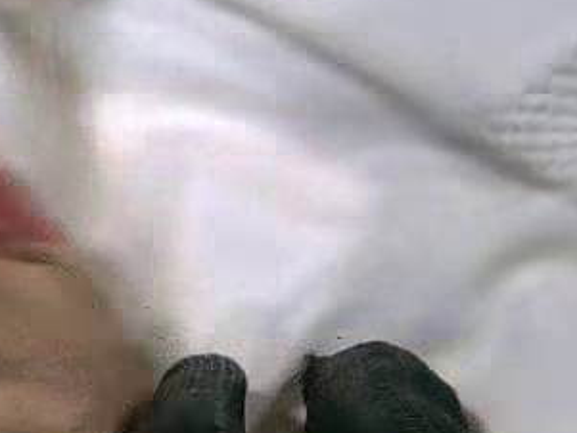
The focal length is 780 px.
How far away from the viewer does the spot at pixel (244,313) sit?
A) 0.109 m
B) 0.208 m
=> A
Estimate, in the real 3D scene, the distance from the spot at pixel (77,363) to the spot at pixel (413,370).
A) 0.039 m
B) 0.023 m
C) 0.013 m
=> A
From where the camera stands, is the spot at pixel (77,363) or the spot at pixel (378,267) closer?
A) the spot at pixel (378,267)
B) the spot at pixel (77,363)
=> B
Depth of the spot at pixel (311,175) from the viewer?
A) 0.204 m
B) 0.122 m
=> B
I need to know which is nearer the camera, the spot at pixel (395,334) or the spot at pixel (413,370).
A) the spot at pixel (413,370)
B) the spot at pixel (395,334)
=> A
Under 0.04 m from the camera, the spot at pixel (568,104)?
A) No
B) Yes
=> A
